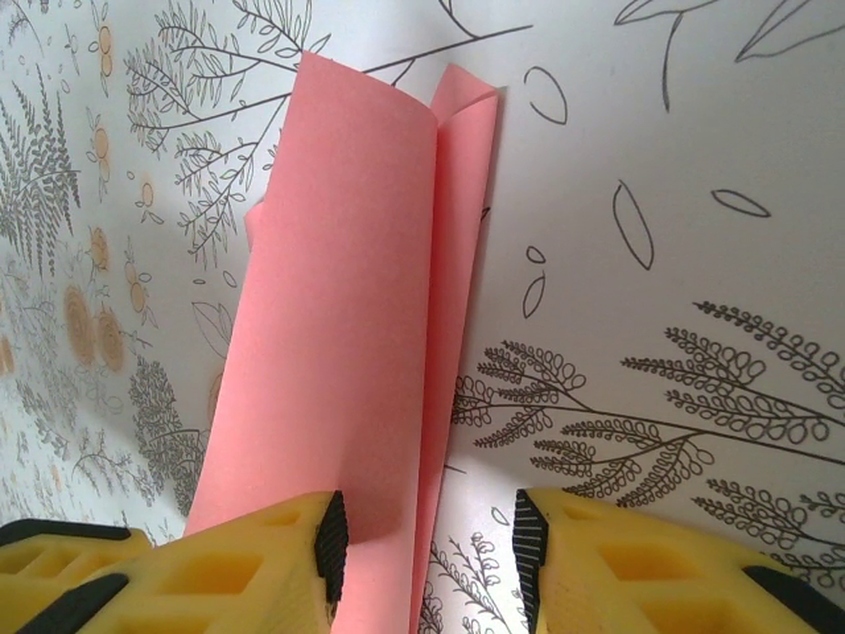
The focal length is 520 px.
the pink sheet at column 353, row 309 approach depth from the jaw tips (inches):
0.4
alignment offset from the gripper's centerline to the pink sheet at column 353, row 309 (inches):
left: 0.5, up: 1.4
